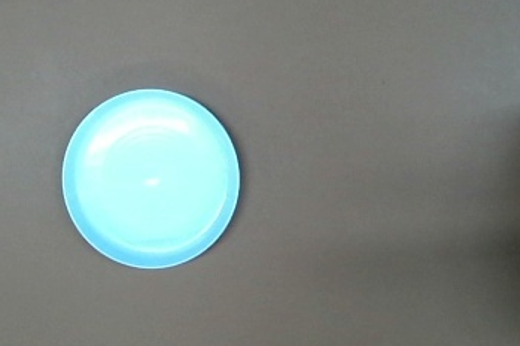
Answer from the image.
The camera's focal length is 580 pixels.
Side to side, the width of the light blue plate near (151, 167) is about 18 centimetres.
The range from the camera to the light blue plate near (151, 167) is 61 centimetres.
